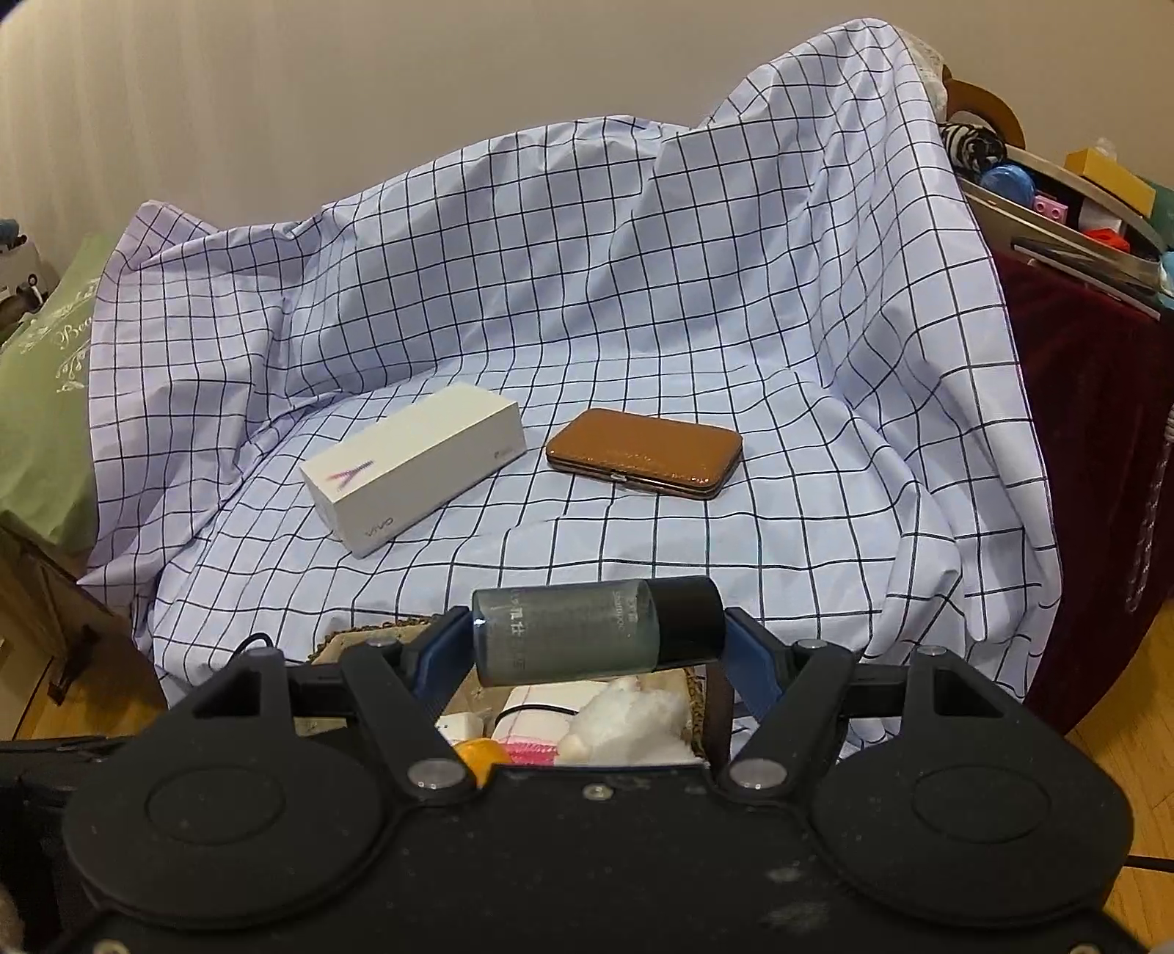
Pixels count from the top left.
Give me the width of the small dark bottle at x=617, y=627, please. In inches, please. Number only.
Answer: 0.9
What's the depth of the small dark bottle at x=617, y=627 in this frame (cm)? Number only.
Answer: 12.6
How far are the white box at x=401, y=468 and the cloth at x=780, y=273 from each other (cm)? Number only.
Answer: 41.7
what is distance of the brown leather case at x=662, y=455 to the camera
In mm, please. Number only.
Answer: 424
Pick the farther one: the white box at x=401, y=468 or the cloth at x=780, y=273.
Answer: cloth
